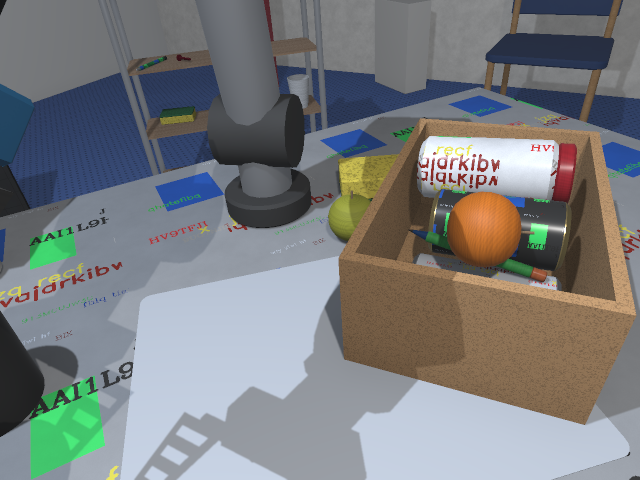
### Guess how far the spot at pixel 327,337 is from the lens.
0.448 meters from the camera.

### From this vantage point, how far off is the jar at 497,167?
0.445 meters or so.

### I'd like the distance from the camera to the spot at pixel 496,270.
Depth: 0.427 meters.

